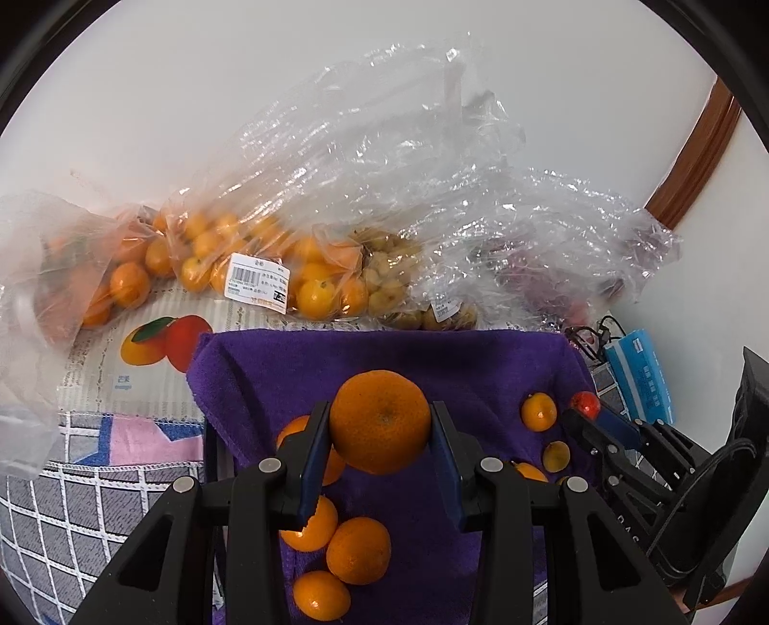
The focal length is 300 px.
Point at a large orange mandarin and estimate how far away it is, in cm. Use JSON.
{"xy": [379, 421], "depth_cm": 9.9}
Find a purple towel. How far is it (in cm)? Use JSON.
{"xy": [432, 356], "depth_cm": 22.5}
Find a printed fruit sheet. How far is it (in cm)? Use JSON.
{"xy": [140, 350], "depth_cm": 17.4}
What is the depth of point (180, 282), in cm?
20.7
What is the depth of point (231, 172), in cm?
16.2
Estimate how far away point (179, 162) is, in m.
0.19
